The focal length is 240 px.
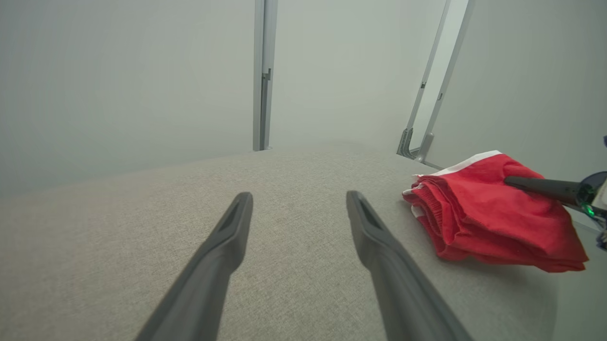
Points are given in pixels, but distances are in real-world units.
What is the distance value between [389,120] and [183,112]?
3.177 feet

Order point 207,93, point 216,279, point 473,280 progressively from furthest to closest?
point 207,93 > point 473,280 > point 216,279

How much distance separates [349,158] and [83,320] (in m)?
0.42

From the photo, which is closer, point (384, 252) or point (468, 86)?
point (384, 252)

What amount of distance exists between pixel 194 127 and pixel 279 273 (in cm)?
57.8

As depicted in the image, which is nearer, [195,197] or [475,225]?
[475,225]

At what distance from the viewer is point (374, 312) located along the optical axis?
0.18 meters

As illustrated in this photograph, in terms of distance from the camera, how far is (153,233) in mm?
222

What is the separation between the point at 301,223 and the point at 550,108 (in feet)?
3.83

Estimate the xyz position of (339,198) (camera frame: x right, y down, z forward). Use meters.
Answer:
(0.048, 0.038, 0.319)

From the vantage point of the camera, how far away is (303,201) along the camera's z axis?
301 millimetres

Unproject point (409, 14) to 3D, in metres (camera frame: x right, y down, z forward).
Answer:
(0.438, -0.648, 0.991)

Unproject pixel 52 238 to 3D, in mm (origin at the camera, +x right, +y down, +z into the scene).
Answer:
(-230, 62, 201)

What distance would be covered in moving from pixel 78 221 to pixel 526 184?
0.50 meters

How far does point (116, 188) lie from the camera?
0.29 m

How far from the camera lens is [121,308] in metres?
0.15

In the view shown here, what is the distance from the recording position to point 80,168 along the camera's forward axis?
527mm

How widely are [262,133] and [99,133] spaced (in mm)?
434

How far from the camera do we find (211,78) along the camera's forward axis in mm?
638

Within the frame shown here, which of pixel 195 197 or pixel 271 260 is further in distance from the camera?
pixel 195 197

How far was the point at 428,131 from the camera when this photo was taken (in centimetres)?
129.0

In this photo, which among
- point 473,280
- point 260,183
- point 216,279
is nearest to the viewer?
point 216,279

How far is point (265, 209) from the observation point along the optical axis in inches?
10.86
